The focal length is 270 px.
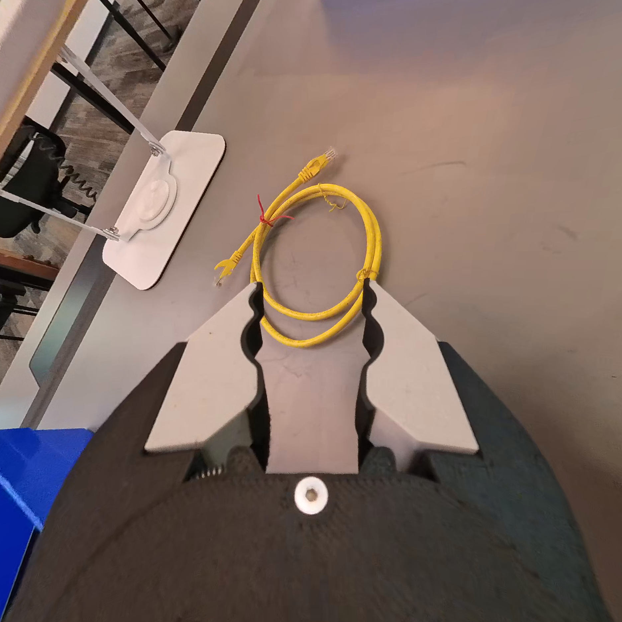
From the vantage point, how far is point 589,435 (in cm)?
13.6

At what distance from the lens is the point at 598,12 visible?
0.180m

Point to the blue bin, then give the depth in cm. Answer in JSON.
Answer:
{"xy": [26, 474], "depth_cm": 20.6}

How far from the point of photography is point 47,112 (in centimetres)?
307.1

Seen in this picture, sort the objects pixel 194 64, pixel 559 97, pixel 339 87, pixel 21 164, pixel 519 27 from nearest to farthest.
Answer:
pixel 559 97 < pixel 519 27 < pixel 339 87 < pixel 194 64 < pixel 21 164

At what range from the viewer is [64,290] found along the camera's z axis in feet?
1.496

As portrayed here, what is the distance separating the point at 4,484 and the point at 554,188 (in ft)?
1.386

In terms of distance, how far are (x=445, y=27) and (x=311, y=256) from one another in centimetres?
23.5

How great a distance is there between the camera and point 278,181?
0.935 feet

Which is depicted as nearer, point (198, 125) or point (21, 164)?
point (198, 125)

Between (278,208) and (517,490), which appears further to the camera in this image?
(278,208)

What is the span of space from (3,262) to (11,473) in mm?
2595

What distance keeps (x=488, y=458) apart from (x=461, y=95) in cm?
26.9

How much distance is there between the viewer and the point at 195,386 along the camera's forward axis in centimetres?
7.6

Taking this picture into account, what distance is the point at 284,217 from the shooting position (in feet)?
0.879

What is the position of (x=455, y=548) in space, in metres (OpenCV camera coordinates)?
(0.023, 0.038, 0.043)

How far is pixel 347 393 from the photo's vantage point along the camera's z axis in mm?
198

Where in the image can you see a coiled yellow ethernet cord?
(370,230)

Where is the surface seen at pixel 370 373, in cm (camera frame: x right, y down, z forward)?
(1.8, 1.8, 7.9)
